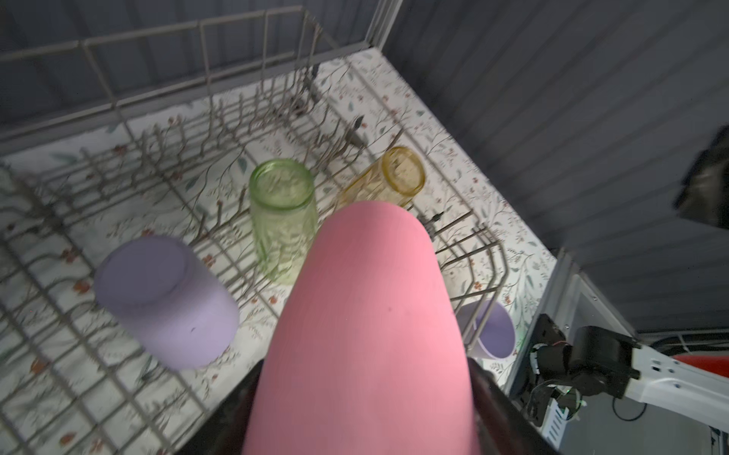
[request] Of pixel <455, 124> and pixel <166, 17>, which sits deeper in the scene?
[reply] Pixel <455, 124>.
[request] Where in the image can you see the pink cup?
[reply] <366, 314>
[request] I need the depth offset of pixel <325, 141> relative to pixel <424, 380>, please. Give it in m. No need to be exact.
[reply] 0.42 metres.
